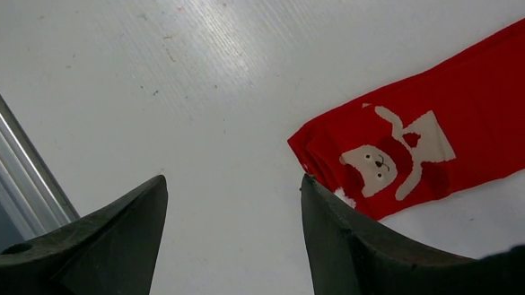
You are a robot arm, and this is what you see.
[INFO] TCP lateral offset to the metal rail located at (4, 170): 295mm left.
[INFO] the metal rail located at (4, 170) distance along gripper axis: 166mm.
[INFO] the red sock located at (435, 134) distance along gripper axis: 76mm.
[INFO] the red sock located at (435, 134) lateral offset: 135mm right.
